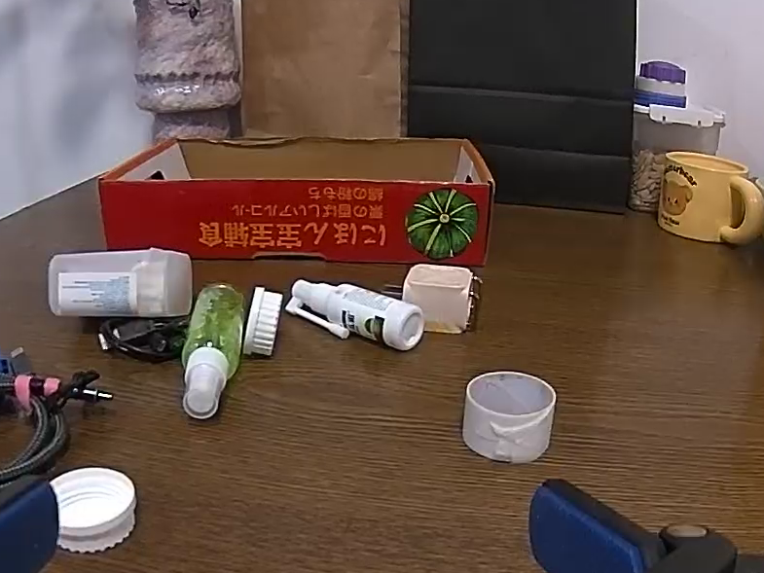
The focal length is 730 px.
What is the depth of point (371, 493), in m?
0.313
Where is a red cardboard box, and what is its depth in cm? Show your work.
Location: (296, 220)
Edges: (98, 194), (491, 203)
Size in pixels = √((491 - 98)² + (203 - 194)²) = 393 px
Physical size ≈ 32.8 cm
Distance = focal length × physical size / size in pixels = 730 × 32.8 / 393 = 60.9 cm
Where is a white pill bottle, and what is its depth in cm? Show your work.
Location: (121, 283)
Edges: (120, 251), (120, 316)
Size in pixels = 316 - 251 = 65 px
Physical size ≈ 4.2 cm
Distance = focal length × physical size / size in pixels = 730 × 4.2 / 65 = 47.2 cm
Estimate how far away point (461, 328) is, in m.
0.462
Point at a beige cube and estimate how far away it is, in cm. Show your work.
Location: (439, 298)
Edges: (401, 295), (476, 303)
Size in pixels = √((476 - 401)² + (303 - 295)²) = 75 px
Physical size ≈ 4.9 cm
Distance = focal length × physical size / size in pixels = 730 × 4.9 / 75 = 47.7 cm
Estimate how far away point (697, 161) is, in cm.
67.1
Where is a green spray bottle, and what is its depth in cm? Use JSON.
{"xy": [213, 337], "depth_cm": 40.3}
